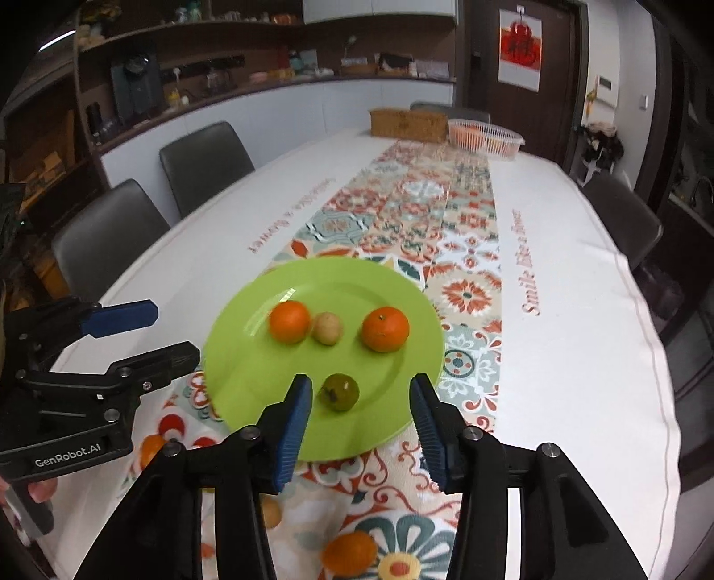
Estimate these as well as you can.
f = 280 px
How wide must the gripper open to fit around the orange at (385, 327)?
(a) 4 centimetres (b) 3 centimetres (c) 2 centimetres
a
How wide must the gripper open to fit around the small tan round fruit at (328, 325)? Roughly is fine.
3 centimetres
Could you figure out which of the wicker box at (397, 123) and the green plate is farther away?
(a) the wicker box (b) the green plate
a
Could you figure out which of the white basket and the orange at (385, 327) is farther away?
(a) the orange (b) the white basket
b
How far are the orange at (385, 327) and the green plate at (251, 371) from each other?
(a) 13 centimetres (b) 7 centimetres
a
